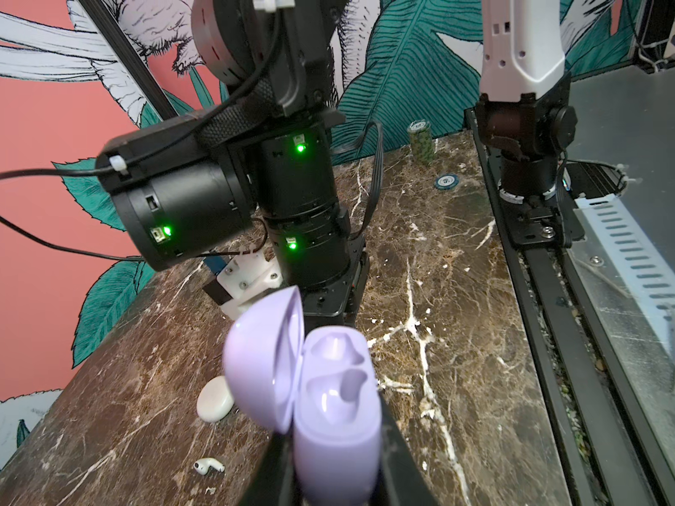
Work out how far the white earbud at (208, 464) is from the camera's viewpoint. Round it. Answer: 0.31 m
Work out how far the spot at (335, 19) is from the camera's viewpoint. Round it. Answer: 0.14 m
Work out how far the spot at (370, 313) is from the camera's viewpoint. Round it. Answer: 0.37 m
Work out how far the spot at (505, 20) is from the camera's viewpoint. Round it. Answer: 0.25 m
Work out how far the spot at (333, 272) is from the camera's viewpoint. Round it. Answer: 0.21 m
